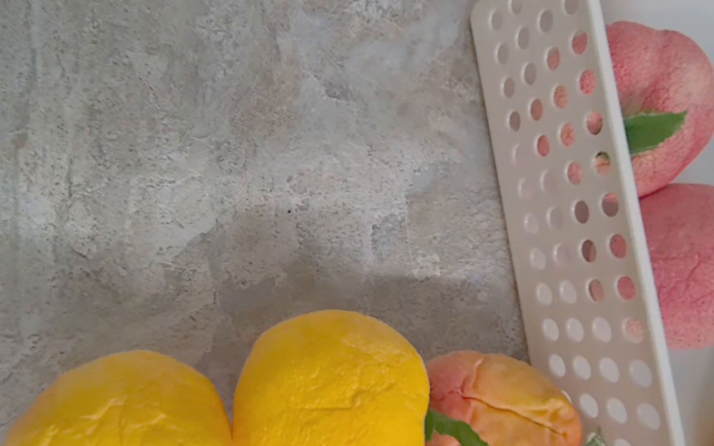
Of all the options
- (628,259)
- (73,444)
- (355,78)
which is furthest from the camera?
(355,78)

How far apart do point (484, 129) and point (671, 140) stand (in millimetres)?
80

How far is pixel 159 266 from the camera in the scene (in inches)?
9.10

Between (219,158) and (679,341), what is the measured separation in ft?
0.670

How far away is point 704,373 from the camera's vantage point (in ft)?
1.045

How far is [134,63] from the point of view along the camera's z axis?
23.8 cm

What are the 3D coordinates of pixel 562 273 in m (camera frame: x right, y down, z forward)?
(0.084, 0.020, 0.255)

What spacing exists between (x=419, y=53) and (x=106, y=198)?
0.500 feet

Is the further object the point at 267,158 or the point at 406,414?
the point at 267,158

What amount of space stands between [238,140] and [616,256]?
15.2cm

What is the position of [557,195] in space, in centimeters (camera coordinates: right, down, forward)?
(8.1, -1.0, 25.4)

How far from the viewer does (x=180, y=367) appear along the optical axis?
18.7 cm

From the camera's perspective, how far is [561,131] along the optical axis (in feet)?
0.817

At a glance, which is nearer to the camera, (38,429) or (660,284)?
(38,429)

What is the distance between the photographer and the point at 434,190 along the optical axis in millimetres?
280

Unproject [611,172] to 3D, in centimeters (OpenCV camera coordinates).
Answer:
(9.1, -1.7, 22.5)

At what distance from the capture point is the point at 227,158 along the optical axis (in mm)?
247

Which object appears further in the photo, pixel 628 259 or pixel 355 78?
pixel 355 78

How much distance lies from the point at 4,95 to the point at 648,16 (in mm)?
310

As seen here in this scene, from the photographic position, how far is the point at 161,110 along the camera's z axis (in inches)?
9.42

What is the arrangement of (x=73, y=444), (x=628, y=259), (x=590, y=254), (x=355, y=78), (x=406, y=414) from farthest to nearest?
(x=355, y=78), (x=590, y=254), (x=628, y=259), (x=406, y=414), (x=73, y=444)

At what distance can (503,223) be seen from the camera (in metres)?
0.292

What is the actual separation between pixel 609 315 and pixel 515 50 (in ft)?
0.364
